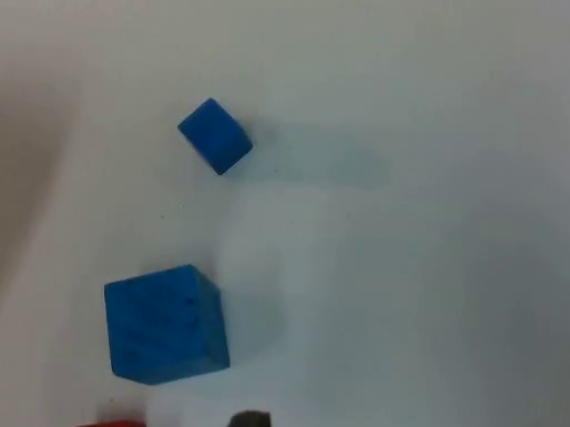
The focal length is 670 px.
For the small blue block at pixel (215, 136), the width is 1.5 in.
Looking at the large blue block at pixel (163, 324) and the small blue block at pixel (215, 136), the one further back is the small blue block.
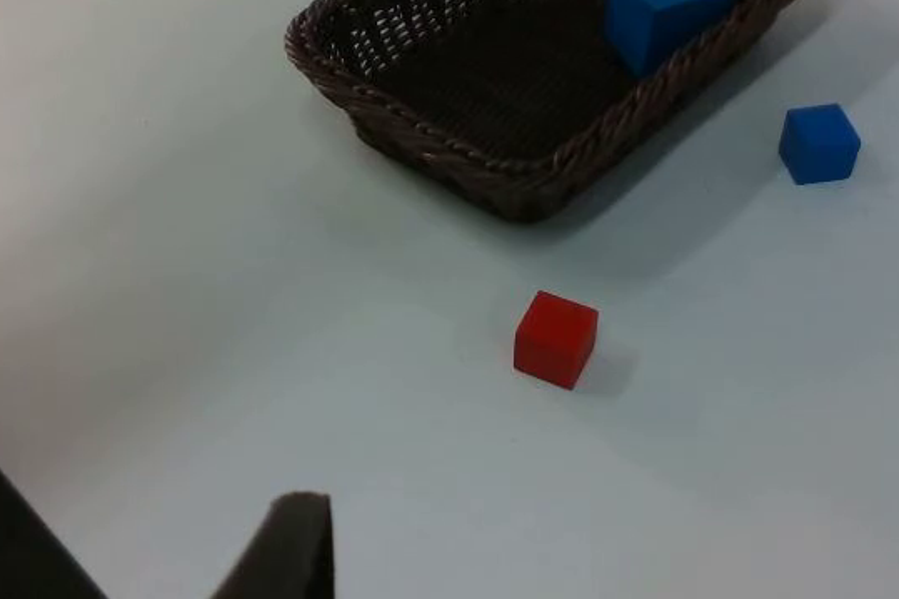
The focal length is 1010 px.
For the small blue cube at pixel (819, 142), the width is 1.6 in.
